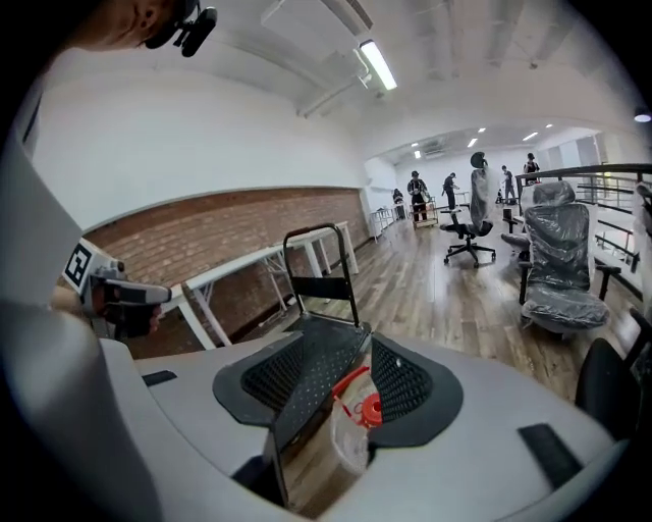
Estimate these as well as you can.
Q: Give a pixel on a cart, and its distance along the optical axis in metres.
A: (316, 342), 0.88 meters
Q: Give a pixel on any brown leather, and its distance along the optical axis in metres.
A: not in this picture
